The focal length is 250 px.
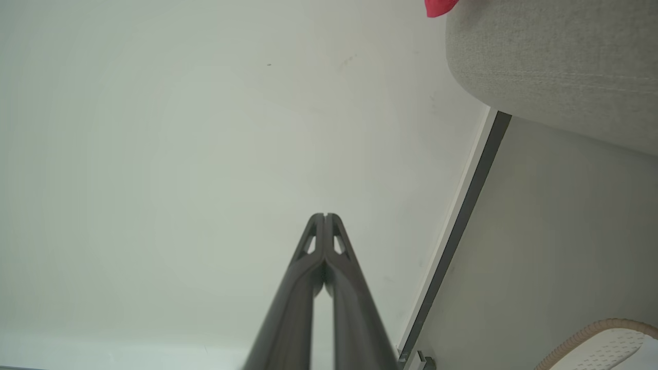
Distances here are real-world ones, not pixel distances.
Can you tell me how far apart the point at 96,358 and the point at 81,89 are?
1.12 metres

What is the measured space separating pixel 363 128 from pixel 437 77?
7.88 inches

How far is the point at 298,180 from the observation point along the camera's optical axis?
66.9 centimetres

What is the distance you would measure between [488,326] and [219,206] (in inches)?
31.25

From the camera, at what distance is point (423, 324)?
0.98 meters

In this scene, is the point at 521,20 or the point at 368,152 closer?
the point at 521,20

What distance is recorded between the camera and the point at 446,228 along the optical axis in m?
0.77

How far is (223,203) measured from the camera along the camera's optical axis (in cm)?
69.0

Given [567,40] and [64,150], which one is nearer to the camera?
[567,40]

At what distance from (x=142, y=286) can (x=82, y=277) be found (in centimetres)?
19.2

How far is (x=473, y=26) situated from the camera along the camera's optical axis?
0.25 meters

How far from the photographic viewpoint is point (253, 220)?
2.369ft

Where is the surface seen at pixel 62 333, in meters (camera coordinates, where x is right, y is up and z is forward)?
(-1.051, -0.512, 0.913)

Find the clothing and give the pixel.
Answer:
[439, 5]

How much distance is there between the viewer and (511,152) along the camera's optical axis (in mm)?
617

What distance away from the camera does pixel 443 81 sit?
57.3cm

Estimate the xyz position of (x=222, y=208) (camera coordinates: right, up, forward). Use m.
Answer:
(-0.296, -0.012, 0.696)

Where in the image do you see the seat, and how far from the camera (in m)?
(555, 62), 0.178 m

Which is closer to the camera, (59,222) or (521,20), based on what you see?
(521,20)
